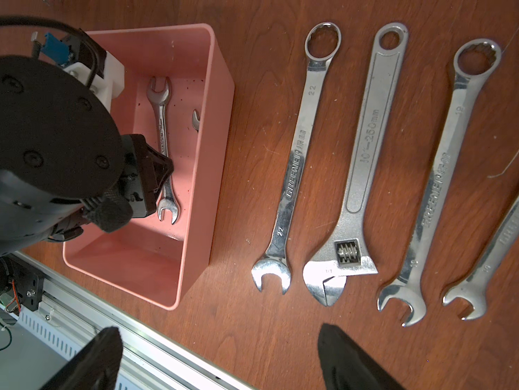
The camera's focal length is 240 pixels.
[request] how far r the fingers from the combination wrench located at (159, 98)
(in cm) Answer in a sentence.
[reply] Right now, the combination wrench located at (159, 98) is 28 centimeters from the gripper tips.
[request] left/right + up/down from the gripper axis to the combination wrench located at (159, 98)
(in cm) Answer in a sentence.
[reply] The in-plane displacement from the gripper axis to the combination wrench located at (159, 98) amounts to 9 centimeters left and 7 centimeters up.
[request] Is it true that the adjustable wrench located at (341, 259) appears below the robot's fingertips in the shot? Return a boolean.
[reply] False.
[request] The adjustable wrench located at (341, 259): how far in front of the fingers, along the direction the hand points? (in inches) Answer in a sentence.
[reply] The adjustable wrench located at (341, 259) lies ahead of the gripper tips, along the gripper axis, by 5 inches.
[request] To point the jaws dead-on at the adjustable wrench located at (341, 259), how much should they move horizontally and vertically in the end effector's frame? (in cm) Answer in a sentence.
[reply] To line the gripper up with the adjustable wrench located at (341, 259) in its own frame, it should move 11 centimeters right and 6 centimeters down.
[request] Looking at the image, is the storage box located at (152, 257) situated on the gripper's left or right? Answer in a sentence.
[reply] Relative to the end effector, the storage box located at (152, 257) falls on the left.
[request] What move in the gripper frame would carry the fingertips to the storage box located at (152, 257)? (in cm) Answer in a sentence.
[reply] The fingertips will meet the storage box located at (152, 257) after a gripper-frame move of 10 centimeters left, 10 centimeters down and 18 centimeters forward.
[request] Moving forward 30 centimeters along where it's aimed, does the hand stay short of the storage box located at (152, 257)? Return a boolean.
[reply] False
